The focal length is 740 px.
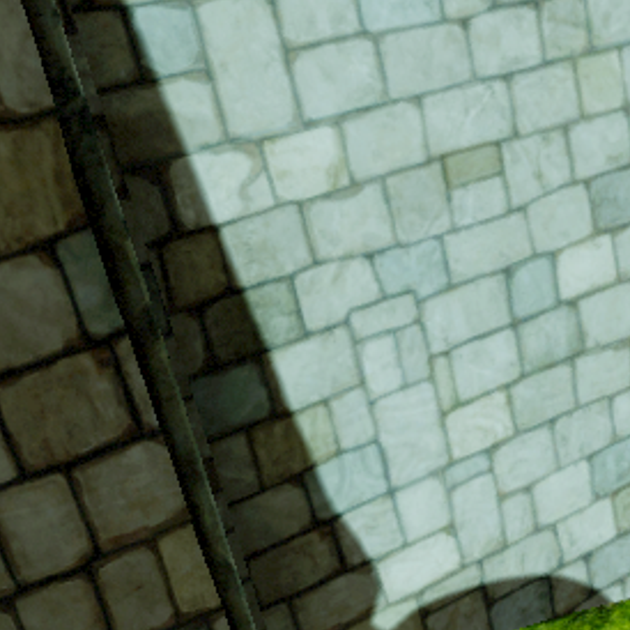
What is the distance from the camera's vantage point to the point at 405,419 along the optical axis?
3.97 metres

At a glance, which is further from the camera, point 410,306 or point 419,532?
point 419,532

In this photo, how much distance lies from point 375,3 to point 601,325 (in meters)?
2.25

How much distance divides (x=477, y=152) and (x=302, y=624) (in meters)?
2.65

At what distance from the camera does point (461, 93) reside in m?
3.56

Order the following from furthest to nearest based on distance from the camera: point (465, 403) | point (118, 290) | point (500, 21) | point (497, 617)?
point (497, 617), point (465, 403), point (500, 21), point (118, 290)

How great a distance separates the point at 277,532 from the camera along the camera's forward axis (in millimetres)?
3920

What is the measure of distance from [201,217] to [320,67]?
88 centimetres

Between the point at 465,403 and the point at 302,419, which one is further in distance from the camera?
the point at 465,403

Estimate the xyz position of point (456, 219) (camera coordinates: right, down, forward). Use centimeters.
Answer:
(75, -51, 374)

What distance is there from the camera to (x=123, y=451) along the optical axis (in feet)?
9.25

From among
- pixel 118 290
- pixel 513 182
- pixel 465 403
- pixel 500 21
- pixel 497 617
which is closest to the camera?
pixel 118 290

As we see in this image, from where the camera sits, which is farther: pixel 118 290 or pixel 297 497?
pixel 297 497

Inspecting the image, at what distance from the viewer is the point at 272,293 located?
3.57 m

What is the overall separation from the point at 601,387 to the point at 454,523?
3.87 ft

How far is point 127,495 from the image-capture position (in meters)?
2.88

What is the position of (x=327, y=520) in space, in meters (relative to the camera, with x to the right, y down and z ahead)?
(0.10, 1.06, 3.99)

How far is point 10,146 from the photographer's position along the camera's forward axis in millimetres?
2442

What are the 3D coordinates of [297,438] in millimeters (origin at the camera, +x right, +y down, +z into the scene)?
(-58, 600, 3809)

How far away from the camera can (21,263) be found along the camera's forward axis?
2552 mm

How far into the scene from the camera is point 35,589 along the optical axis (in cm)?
287

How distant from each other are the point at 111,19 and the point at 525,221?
88.8 inches

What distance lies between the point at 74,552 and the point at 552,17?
128 inches
